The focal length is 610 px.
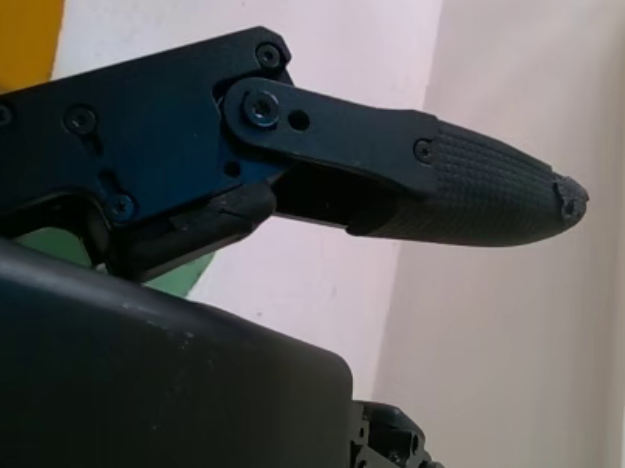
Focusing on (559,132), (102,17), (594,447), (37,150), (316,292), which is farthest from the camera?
(559,132)

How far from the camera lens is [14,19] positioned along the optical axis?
0.138 meters

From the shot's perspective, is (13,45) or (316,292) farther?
(316,292)

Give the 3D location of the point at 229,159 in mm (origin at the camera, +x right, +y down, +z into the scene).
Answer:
(-12, -11, 86)

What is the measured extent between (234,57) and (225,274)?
25.3cm

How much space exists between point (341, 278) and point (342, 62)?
18.1 centimetres

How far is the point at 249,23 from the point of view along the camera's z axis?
332mm

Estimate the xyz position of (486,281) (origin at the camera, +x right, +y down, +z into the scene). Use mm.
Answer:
(197, 54, 696)

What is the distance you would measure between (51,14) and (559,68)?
770 mm

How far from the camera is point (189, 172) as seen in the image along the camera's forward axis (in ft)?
0.273

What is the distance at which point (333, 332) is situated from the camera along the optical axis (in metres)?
0.516

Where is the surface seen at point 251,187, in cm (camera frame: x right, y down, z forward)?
(-0.9, -0.7, 8.7)

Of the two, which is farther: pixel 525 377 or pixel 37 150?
pixel 525 377

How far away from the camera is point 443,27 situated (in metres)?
0.835

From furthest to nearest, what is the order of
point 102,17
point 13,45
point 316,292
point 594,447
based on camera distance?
point 594,447, point 316,292, point 102,17, point 13,45

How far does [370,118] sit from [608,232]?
67.9 cm

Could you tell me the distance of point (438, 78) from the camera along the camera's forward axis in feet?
2.677

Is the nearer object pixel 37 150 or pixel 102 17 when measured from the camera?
pixel 37 150

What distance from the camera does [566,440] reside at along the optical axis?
0.643 metres

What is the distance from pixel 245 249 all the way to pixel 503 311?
42.4 cm

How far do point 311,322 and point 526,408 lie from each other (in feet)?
1.044

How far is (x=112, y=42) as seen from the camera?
0.231 m

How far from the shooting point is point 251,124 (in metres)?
0.085
